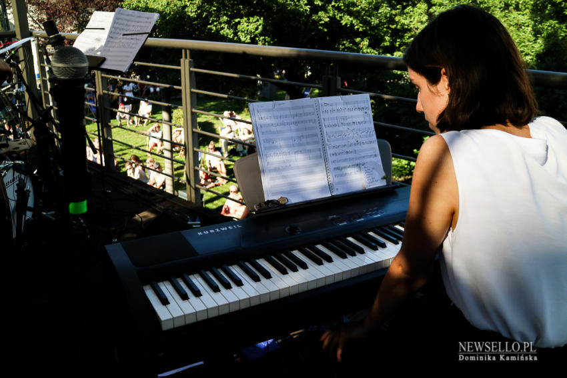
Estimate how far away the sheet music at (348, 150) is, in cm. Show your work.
Opposite edges: (342, 95), (359, 191)
Actual span: about 38.3 cm
Apparent span = sqrt((359 - 342)^2 + (191 - 95)^2) = 97 px
Focal length: about 450 px
Depth = focal length * actual span / apparent span = 450 * 38.3 / 97 = 177.7 cm
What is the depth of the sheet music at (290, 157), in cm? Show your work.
Opposite edges: (281, 101), (298, 203)
Actual span: about 38.0 cm
Apparent span = sqrt((298 - 281)^2 + (203 - 101)^2) = 103 px
Depth = focal length * actual span / apparent span = 450 * 38.0 / 103 = 166.0 cm
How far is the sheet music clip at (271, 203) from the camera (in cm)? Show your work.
Opposite edges: (253, 208), (288, 199)
Actual span: about 12.8 cm
Apparent span = sqrt((288 - 253)^2 + (208 - 199)^2) = 36 px
Depth = focal length * actual span / apparent span = 450 * 12.8 / 36 = 160.0 cm
